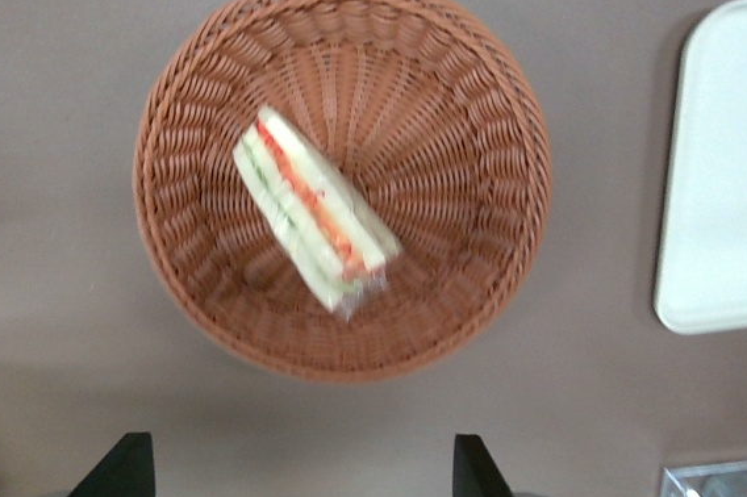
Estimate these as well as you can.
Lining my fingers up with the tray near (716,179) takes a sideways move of 31.4 cm to the right.
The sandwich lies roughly 18.1 cm from the fingertips.
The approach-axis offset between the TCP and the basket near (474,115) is 23.5 cm.
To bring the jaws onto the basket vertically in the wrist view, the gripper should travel 13.5 cm up.
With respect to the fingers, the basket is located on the right.
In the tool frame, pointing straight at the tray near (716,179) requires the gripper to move up.
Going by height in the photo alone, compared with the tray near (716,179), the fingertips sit lower.
